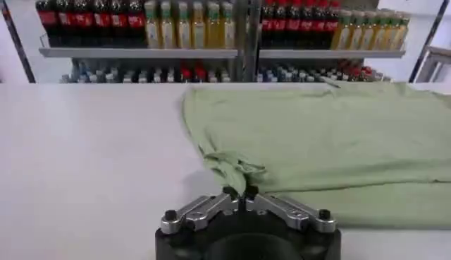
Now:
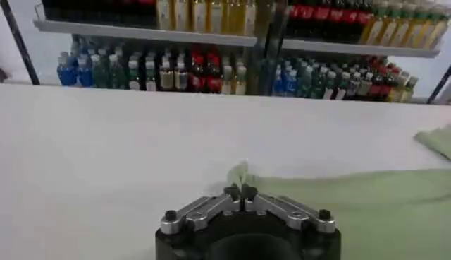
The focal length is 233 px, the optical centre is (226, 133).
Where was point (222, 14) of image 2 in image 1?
[204, 32]
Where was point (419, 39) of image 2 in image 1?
[385, 41]
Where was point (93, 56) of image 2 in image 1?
[91, 77]
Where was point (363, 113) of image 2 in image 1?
[310, 91]
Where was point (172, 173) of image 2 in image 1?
[146, 129]
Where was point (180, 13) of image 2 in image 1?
[167, 33]
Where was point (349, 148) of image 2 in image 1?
[290, 111]
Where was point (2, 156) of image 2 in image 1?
[20, 124]
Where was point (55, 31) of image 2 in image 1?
[57, 56]
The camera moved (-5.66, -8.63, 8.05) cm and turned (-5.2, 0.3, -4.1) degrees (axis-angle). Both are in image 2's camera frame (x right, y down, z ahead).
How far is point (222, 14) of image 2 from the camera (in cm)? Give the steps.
Match in image 1: (204, 32)
Lens distortion: small
With the camera's turn undone = (204, 32) rotated by (5.2, -0.3, 4.1) degrees = (210, 4)
Parallax in x = 210 - 222 = -12 px
Pixels from centre = 210 - 226 = -16 px
Depth = (focal length * move right - pixels from centre * move ahead) / parallax = (233 * (-5.66) - (-16) * 8.05) / (-12) = (-1318.78 - (-128.8)) / (-12) = -1189.98 / (-12) = 99.2 cm
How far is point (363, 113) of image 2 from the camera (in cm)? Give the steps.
Match in image 1: (310, 91)
Lens distortion: small
With the camera's turn undone = (310, 91) rotated by (5.2, -0.3, 4.1) degrees = (314, 75)
Parallax in x = 314 - 363 = -49 px
Pixels from centre = 314 - 226 = 88 px
Depth = (focal length * move right - pixels from centre * move ahead) / parallax = (233 * (-5.66) - 88 * 8.05) / (-49) = (-1318.78 - 708.4) / (-49) = -2027.18 / (-49) = 41.4 cm
